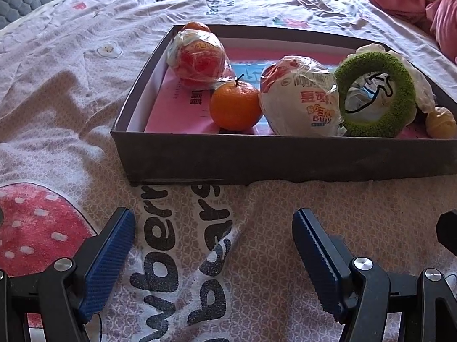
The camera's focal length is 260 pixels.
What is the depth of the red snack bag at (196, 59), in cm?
21.3
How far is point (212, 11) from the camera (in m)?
0.436
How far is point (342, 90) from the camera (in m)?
0.173
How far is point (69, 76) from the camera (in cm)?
22.0
